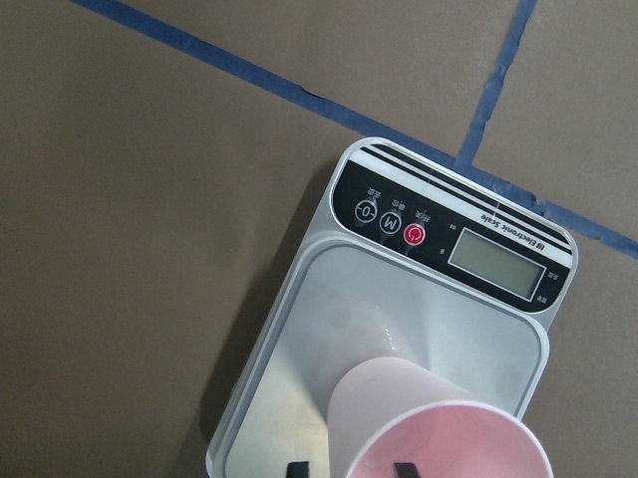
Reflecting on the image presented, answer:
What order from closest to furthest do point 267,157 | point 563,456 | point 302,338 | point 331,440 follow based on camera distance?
point 331,440 < point 302,338 < point 267,157 < point 563,456

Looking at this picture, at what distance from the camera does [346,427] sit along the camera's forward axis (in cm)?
19.0

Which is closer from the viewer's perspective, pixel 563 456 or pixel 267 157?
pixel 267 157

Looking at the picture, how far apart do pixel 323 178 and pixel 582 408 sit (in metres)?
0.22

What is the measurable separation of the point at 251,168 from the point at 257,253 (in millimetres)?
47

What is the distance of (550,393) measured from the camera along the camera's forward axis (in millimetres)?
288

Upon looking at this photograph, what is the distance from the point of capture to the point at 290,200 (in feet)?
0.85

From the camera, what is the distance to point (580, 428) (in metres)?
0.29

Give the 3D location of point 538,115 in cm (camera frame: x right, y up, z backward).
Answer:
(12.9, 7.4, -27.2)

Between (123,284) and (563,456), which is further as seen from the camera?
(563,456)

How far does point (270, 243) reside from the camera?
25.9 centimetres

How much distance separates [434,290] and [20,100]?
23.5 cm

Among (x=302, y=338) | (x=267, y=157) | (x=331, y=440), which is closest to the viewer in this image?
(x=331, y=440)

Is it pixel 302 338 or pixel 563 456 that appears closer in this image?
pixel 302 338

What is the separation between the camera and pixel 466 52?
264mm

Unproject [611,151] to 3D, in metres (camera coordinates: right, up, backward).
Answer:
(0.177, 0.054, -0.280)

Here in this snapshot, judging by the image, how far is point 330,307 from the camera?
23.5cm

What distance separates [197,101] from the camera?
0.815 feet

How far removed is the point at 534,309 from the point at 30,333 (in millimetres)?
278

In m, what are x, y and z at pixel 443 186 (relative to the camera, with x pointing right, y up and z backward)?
(0.067, 0.030, -0.250)

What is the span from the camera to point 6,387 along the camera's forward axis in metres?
0.25

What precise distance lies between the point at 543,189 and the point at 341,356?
15.7cm

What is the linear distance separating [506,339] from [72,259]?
0.24 metres
